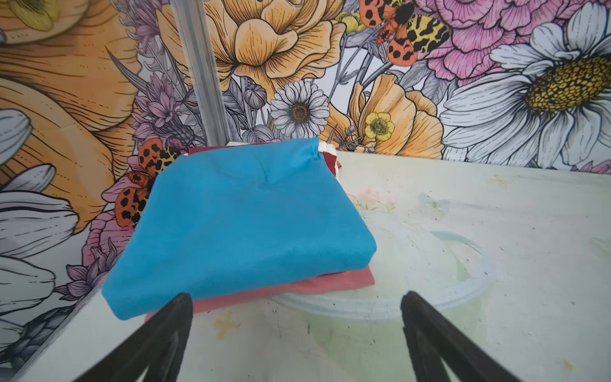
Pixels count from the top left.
The surface at (58, 325) has a depth from the camera of 0.25 m.
The estimated depth of the surface at (515, 293) from the camera is 0.22 m.
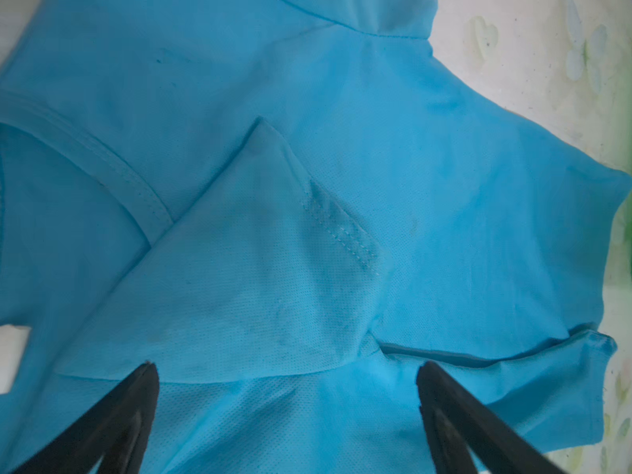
The surface at (156, 334) has a depth from the camera of 0.12 m.
The estimated depth of the surface at (40, 86) from the camera is 0.10 m.
